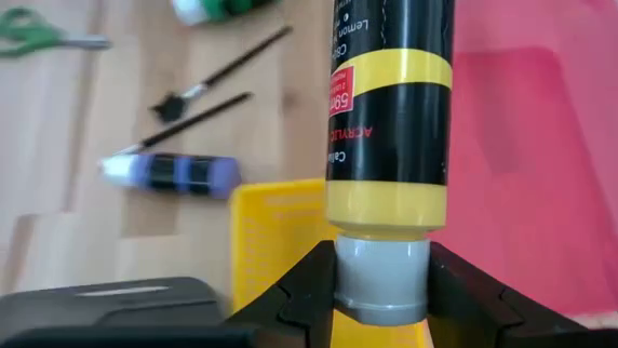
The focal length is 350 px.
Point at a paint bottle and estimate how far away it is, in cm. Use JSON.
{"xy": [390, 92], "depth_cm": 8.5}
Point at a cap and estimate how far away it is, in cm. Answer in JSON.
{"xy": [380, 296], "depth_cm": 8.7}
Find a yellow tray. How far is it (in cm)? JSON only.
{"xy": [279, 226], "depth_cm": 28.2}
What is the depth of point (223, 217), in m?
0.291
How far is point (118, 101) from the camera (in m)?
0.326
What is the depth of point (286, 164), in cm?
30.5
